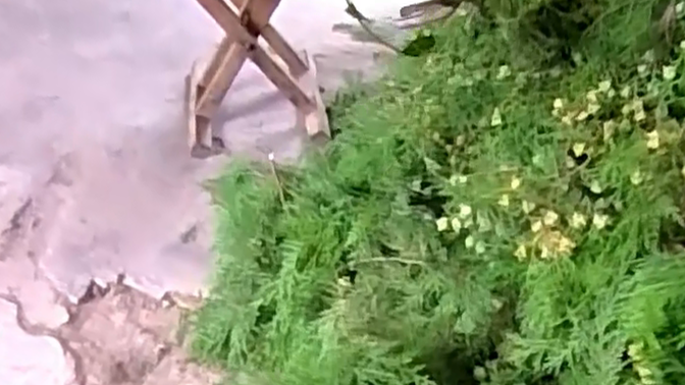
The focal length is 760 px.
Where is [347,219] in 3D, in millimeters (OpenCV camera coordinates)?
(7, 33, 919)

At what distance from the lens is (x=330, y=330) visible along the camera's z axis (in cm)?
84.8

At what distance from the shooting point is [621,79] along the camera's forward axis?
0.82m

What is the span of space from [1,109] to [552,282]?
3.649 ft

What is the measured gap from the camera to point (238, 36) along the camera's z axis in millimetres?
1212

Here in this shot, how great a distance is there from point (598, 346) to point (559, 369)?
0.146ft

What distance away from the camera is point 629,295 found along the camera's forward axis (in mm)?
630

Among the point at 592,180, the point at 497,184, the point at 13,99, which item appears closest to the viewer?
the point at 592,180

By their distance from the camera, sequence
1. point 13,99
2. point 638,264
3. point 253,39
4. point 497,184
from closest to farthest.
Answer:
point 638,264 → point 497,184 → point 253,39 → point 13,99

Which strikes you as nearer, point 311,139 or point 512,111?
point 512,111

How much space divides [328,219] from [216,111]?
1.604 ft

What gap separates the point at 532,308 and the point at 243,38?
0.72 meters

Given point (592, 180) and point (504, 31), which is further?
point (504, 31)

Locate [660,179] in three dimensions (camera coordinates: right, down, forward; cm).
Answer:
(29.8, -1.2, 68.8)

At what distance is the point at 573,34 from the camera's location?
0.86 meters

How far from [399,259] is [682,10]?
43.0 centimetres

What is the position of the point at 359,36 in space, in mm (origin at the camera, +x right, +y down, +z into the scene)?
(36, -325, 1563)

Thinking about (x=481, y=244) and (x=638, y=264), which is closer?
(x=638, y=264)

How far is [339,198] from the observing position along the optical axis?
939 millimetres

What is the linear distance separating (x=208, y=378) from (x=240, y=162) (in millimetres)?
371

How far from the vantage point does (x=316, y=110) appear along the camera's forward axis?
1.31 meters

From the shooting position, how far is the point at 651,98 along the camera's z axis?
0.81m

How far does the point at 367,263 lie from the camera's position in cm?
86.9
